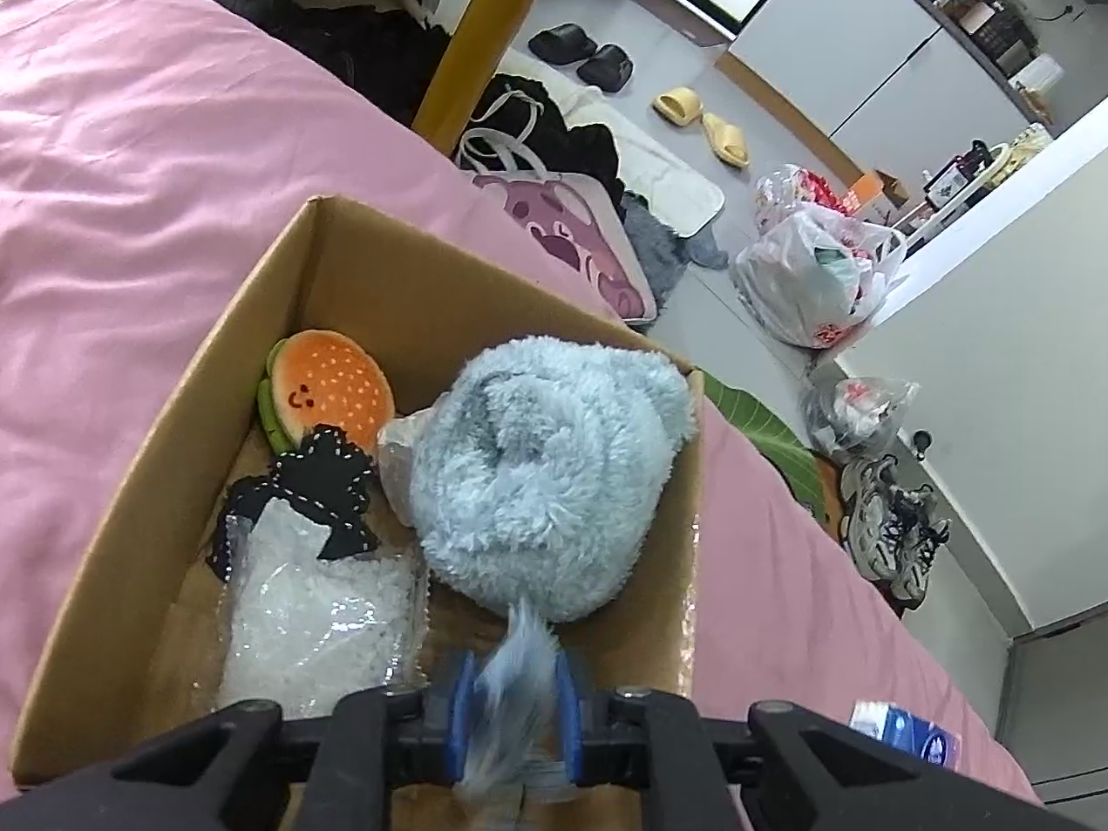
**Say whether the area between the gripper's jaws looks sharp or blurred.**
Blurred, apparently by motion

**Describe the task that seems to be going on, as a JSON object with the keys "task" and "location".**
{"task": "picking up or placing soft items with a gripper", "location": "an open cardboard box on a bed"}

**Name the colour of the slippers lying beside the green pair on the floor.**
No green pair; they're black and yellow.

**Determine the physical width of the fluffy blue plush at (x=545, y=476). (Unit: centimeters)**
7.5 cm

